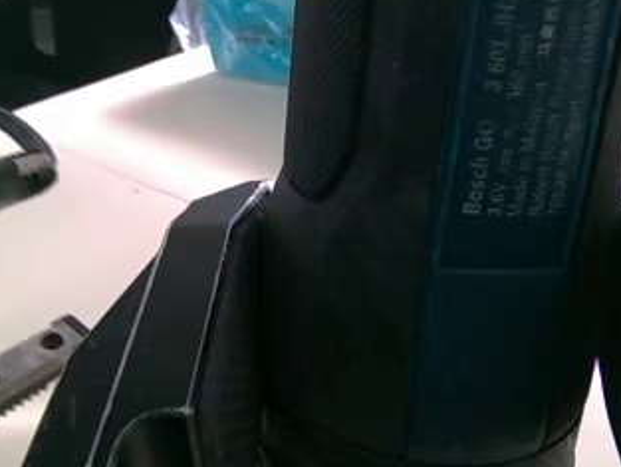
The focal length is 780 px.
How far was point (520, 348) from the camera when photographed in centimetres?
7.6

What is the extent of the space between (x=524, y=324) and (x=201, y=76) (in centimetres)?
61.0

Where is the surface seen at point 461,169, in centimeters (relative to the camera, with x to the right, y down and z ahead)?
(1.3, -0.6, 6.7)

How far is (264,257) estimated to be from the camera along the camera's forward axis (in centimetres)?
8.2

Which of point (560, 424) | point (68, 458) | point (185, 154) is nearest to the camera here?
point (68, 458)

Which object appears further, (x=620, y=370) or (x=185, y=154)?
(x=185, y=154)

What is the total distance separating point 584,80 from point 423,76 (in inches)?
0.54

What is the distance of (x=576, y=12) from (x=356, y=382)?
4.0 centimetres

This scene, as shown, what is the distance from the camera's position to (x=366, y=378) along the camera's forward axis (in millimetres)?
78

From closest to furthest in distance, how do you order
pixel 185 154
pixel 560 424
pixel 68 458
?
pixel 68 458 < pixel 560 424 < pixel 185 154

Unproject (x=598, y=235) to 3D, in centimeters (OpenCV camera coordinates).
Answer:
(2.8, 0.0, 7.4)

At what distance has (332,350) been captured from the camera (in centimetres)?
7.8

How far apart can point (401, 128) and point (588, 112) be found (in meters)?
0.016

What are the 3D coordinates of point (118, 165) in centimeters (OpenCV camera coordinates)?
(-12.6, -4.5, 51.7)

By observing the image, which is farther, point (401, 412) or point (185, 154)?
point (185, 154)

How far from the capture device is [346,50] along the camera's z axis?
68 mm

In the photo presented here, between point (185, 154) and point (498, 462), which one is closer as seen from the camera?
point (498, 462)

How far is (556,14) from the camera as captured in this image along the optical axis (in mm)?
62

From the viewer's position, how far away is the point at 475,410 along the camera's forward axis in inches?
3.06

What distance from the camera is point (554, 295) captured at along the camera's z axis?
0.074 meters

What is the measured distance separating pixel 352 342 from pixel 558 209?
23mm

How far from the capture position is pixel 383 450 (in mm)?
80
